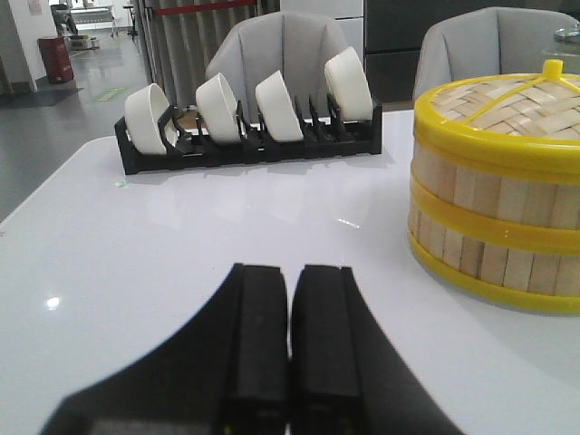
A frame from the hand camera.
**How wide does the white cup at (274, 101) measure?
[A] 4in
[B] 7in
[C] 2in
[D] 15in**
C

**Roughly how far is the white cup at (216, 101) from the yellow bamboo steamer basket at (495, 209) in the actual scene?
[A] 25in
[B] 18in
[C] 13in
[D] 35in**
B

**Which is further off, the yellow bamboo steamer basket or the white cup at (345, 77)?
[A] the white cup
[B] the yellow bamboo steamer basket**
A

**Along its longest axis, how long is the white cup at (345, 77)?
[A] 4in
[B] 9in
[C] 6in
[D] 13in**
A

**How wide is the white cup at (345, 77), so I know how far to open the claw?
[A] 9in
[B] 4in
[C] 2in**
C

